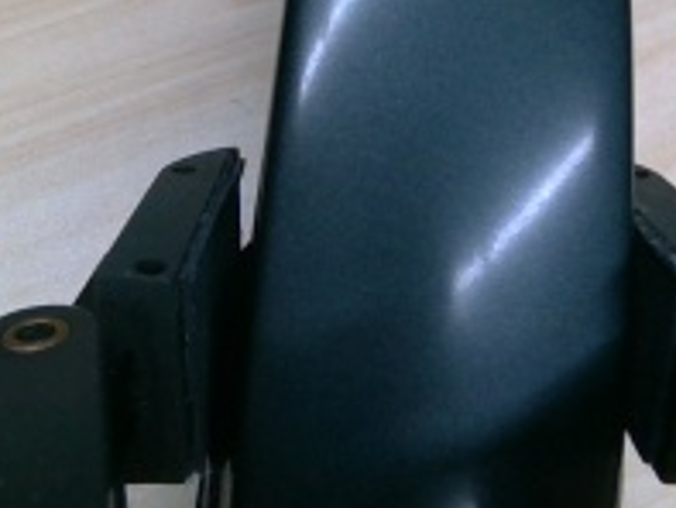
Operator: Taking 0.3 metres as the threshold, is point (63, 214) beyond it from the camera?
Robot: No
Operator: If I'm looking through this camera, how far away is point (272, 235) in metres?
Robot: 0.08 metres
Operator: Which would the camera see as farther away: point (207, 90) or point (214, 245)?
Robot: Point (207, 90)
Operator: What's the straight distance from point (63, 214) over to point (502, 375) in metres?
Robot: 0.10 metres
Operator: depth of point (464, 252)
[metres]
Robot: 0.08 metres
